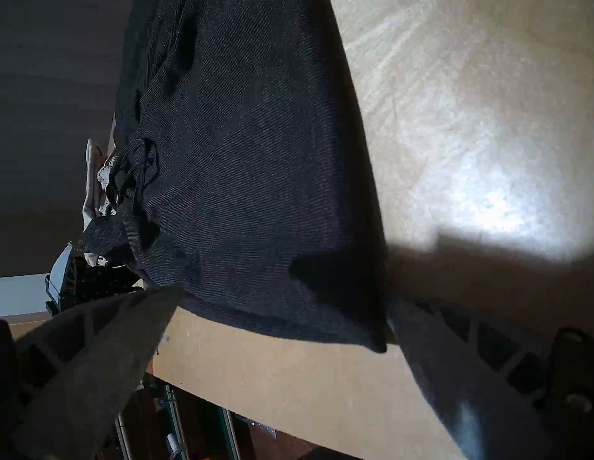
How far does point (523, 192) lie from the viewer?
0.080m

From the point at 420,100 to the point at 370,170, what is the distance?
0.032 m

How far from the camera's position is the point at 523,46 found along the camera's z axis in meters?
0.073

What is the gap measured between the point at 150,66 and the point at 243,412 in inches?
12.92

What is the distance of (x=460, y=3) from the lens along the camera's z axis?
84 mm

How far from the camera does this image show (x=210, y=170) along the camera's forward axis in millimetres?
214

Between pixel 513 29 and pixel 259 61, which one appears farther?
pixel 259 61

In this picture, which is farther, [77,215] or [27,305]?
[77,215]

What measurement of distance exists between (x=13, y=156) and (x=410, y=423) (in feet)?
6.769

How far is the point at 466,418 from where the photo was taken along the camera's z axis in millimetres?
68

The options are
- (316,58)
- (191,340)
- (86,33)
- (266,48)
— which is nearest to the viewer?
(316,58)

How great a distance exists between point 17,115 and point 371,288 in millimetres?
1720

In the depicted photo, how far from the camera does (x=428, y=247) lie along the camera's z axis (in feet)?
0.347

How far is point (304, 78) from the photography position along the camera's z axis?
125mm

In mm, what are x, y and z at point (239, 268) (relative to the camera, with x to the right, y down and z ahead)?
(-34, 24, 183)

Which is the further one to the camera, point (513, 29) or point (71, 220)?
point (71, 220)

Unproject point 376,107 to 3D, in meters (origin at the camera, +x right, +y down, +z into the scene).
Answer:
(0.031, -0.047, 0.116)

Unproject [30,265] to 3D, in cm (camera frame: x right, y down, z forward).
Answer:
(-193.5, 28.6, 196.6)

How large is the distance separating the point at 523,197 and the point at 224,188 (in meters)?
0.165

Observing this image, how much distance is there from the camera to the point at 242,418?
189.6cm

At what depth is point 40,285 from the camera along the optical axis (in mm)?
1446

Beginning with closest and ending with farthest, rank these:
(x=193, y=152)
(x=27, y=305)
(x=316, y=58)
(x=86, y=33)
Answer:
(x=316, y=58), (x=193, y=152), (x=86, y=33), (x=27, y=305)

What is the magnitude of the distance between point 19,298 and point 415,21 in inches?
78.11
